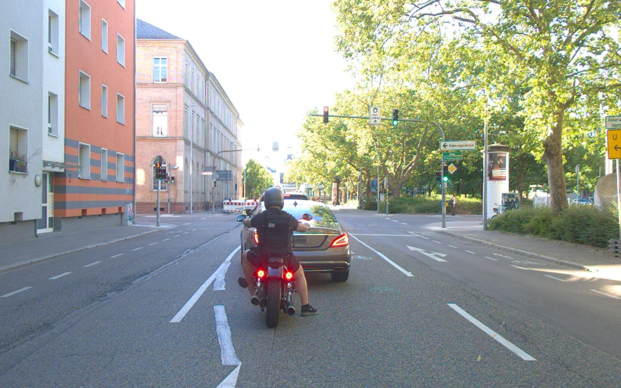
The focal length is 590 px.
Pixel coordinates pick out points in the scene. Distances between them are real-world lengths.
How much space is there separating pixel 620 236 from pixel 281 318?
1248 cm

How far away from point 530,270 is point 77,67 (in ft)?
59.6

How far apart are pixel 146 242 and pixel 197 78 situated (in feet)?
121

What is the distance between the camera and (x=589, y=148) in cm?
2637

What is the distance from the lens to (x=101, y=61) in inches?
1013

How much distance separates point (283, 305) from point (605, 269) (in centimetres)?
912

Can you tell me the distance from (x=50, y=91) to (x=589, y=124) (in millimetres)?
19732

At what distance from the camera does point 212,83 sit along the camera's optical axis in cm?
6276

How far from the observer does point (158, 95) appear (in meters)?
48.0

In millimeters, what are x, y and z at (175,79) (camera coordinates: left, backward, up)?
(11158, -48068, 9014)

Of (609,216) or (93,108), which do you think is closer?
(609,216)

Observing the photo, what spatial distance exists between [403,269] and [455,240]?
1036cm

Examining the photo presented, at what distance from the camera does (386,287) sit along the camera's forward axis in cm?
996

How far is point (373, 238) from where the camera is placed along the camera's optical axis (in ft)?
72.1

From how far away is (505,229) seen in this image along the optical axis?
24.8 meters

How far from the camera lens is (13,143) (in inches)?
712

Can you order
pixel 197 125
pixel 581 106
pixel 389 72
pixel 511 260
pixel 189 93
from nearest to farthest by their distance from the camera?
pixel 511 260 < pixel 389 72 < pixel 581 106 < pixel 189 93 < pixel 197 125

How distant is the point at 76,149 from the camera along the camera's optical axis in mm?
22730

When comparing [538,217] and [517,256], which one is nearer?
[517,256]

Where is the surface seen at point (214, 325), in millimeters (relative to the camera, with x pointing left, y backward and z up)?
(1084, -6627, -1419)

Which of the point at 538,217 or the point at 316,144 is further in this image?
the point at 316,144

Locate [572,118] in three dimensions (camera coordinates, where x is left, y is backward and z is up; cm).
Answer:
(-992, -2235, 274)

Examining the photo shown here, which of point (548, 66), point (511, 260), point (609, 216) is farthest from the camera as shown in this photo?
point (548, 66)
